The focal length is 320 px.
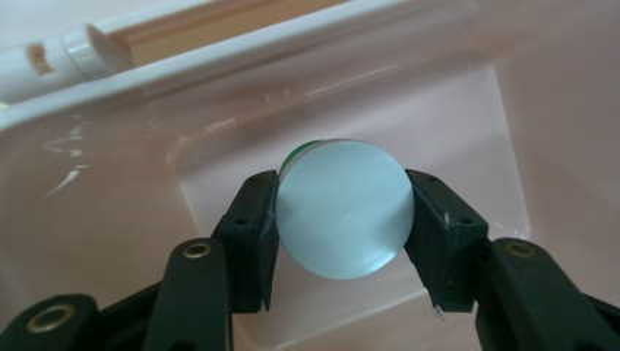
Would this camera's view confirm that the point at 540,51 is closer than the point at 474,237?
No

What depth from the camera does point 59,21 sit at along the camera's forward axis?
0.534 feet

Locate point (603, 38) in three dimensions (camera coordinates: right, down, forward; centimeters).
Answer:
(13.0, -6.1, 14.0)

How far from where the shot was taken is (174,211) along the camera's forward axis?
0.185 metres

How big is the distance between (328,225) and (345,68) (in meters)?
0.121

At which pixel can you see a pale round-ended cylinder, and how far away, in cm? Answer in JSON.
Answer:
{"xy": [344, 209], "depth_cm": 9.1}

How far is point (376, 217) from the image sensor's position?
91 mm

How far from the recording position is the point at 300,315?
206mm

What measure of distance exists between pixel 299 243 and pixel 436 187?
42 millimetres

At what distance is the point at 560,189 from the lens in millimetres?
183

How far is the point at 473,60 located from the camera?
19.3cm

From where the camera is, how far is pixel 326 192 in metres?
0.091

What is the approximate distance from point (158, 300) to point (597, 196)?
20.7 cm

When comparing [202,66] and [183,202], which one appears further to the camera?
[183,202]

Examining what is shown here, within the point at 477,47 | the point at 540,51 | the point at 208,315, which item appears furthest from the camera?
the point at 477,47

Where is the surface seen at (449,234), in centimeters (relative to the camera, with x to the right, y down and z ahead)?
(3.2, 1.4, 7.3)

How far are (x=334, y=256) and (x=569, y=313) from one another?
5.4 centimetres

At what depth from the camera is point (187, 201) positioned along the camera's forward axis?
186 millimetres
